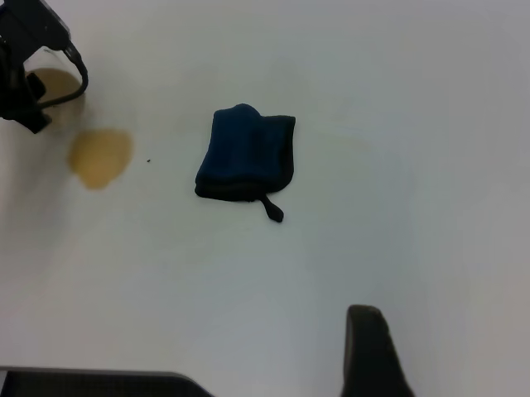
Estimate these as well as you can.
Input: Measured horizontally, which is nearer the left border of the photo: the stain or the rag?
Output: the stain
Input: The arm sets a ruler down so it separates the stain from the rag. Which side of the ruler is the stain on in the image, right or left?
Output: left
